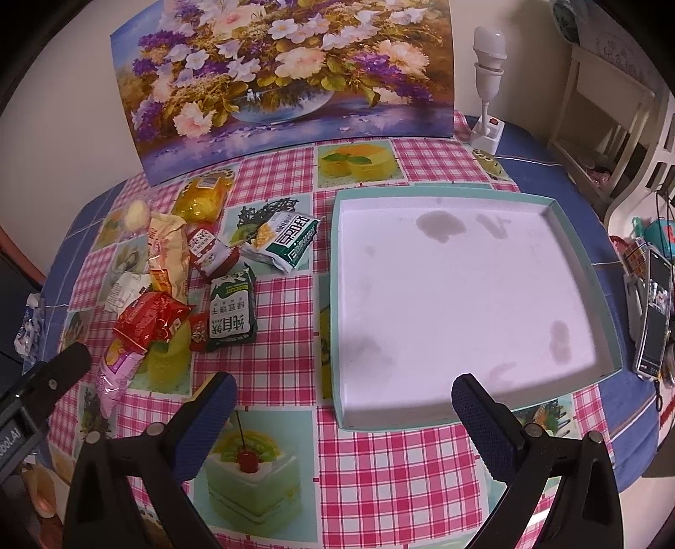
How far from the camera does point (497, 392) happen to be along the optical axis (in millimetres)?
179

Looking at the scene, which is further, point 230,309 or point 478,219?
point 478,219

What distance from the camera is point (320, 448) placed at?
0.582 feet

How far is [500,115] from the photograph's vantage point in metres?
0.389

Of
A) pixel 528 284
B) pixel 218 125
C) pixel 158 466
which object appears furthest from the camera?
pixel 218 125

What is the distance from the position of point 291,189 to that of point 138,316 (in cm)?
24.1

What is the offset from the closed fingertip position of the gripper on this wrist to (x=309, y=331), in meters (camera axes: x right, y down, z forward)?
(-0.030, -0.006, 0.097)

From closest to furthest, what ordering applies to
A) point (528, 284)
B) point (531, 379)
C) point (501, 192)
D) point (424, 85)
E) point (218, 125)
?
1. point (531, 379)
2. point (528, 284)
3. point (501, 192)
4. point (424, 85)
5. point (218, 125)

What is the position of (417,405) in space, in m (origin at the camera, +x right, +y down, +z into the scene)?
(0.060, 0.085, 0.185)

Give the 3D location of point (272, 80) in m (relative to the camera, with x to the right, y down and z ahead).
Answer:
(-0.108, -0.336, 0.285)

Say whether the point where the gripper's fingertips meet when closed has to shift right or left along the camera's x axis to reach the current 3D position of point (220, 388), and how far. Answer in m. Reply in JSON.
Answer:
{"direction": "left", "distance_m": 0.047}

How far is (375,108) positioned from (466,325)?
348 mm

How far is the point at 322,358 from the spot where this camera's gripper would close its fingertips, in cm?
8.7

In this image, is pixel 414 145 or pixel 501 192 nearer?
pixel 501 192

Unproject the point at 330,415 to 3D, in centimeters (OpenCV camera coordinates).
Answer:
(-0.9, 9.4, 19.1)

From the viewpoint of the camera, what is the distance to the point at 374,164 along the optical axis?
0.327m

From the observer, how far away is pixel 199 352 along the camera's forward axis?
8.87 inches

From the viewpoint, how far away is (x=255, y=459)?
175 millimetres

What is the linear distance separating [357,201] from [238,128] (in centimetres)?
26.9

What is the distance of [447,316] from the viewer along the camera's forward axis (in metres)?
0.216

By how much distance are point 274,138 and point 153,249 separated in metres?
0.274

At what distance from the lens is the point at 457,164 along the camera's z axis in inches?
12.50

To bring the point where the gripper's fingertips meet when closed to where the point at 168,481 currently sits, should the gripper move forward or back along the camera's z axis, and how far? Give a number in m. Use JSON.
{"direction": "back", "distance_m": 0.088}

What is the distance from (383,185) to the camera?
0.304m

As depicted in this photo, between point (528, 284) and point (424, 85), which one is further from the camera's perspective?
point (424, 85)

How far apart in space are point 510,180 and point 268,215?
0.351m

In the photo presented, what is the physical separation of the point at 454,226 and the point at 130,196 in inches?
24.91
